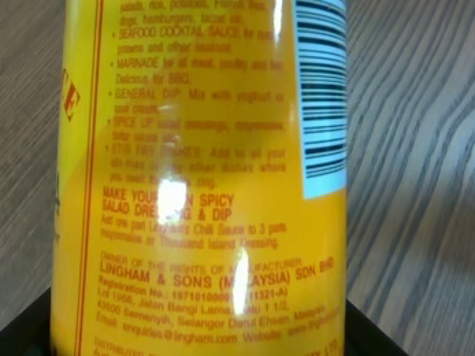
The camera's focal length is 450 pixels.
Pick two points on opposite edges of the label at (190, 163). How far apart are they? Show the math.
Actual size: about 4.2 cm
Opposite edges: (59, 160), (344, 167)
Size in pixels = sqrt((344 - 59)^2 + (167 - 160)^2) = 285 px
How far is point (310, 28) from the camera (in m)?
0.06
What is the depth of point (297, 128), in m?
0.06
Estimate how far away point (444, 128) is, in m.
0.33
